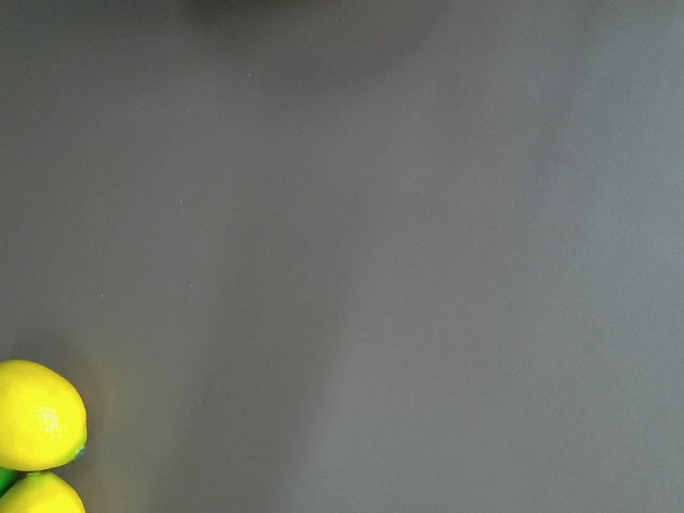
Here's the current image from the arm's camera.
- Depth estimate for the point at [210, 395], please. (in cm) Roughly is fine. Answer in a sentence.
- Looking through the camera, the point at [210, 395] is about 37cm away.
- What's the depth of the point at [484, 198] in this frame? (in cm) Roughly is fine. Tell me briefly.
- The camera is separated from the point at [484, 198] by 35cm.
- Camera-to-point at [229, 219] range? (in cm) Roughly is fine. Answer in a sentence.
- Relative to the camera, the point at [229, 219] sits at a depth of 37cm.
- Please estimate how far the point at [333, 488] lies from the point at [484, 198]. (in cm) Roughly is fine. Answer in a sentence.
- Measured in 3D, the distance from the point at [333, 488] to the point at [484, 198] is 23cm.
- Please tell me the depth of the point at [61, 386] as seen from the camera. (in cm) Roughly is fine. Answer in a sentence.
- In camera coordinates, the point at [61, 386] has a depth of 36cm.
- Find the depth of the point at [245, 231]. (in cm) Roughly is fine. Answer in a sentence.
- Relative to the camera, the point at [245, 231] sits at a depth of 37cm.
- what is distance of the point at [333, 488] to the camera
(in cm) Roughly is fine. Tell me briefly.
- The point at [333, 488] is at a depth of 35cm.
